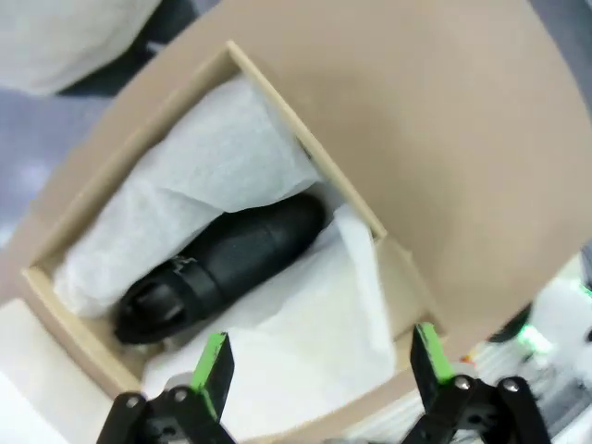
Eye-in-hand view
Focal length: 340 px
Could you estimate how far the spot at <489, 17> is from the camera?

Close to 330 millimeters.

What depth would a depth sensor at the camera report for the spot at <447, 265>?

Its depth is about 414 millimeters.

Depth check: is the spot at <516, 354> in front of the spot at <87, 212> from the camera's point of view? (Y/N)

N

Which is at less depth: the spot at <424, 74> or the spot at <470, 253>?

The spot at <424, 74>, I think.

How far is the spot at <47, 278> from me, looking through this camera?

296 millimeters or so.

